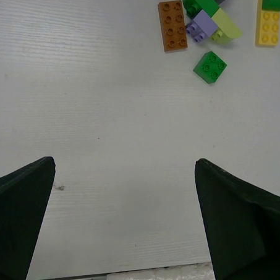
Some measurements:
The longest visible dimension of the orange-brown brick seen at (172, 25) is 2.5 in.
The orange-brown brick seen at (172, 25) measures 1.3 in across.
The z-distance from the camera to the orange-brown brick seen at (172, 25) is 12.8 in.
